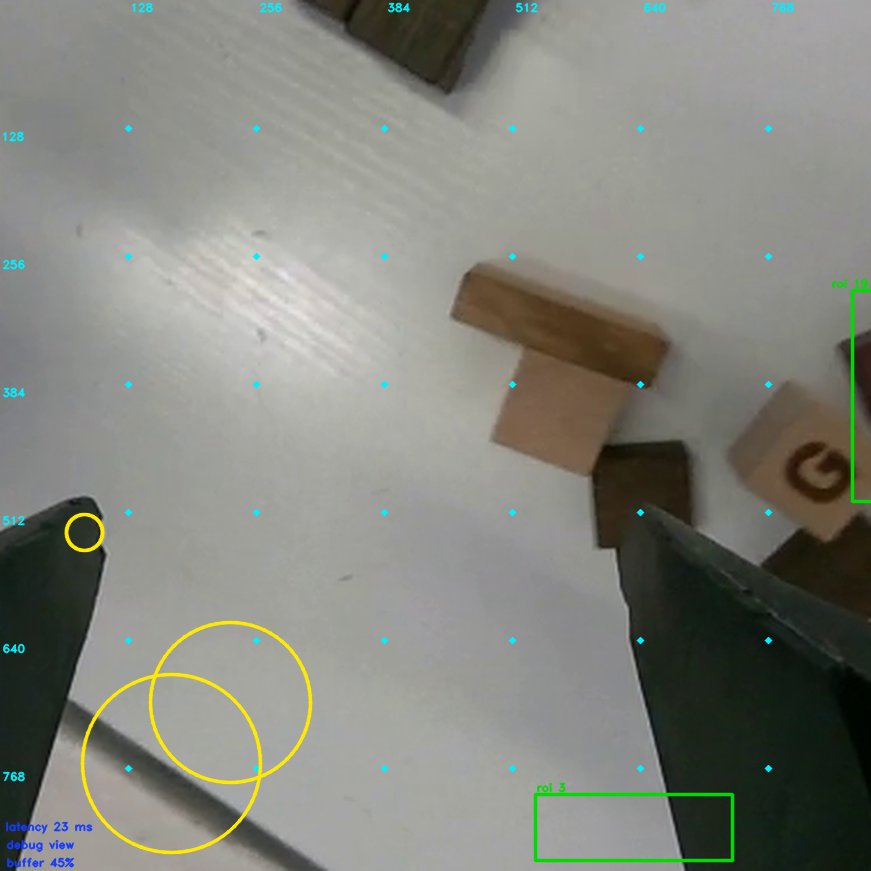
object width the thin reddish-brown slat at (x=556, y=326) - 18 millimetres
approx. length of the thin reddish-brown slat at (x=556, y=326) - 59 millimetres
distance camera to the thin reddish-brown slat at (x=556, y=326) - 249 millimetres
